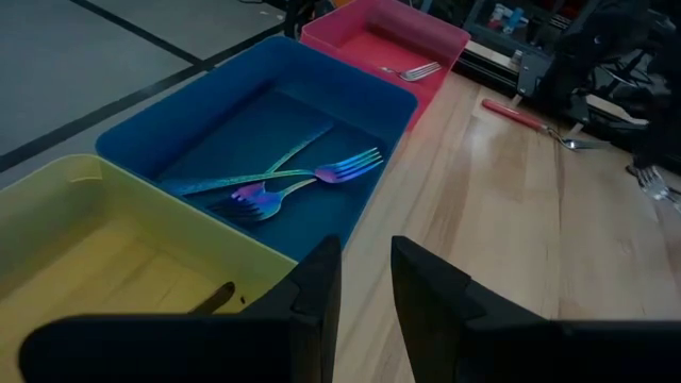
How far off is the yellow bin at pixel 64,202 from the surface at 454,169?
The surface at 454,169 and the yellow bin at pixel 64,202 are 37.7 centimetres apart.
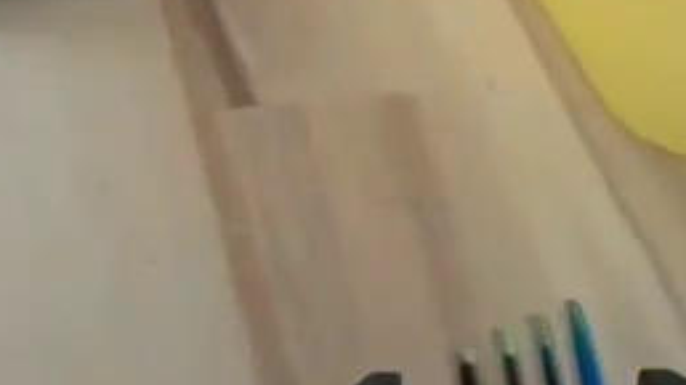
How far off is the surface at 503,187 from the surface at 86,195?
The surface at 86,195 and the surface at 503,187 are 6.8 centimetres apart.
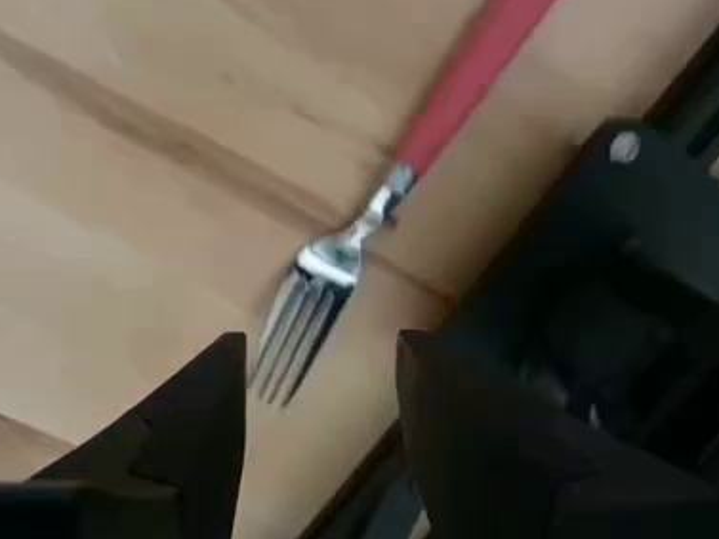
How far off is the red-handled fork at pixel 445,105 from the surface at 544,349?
The surface at 544,349 and the red-handled fork at pixel 445,105 are 9.6 centimetres apart.
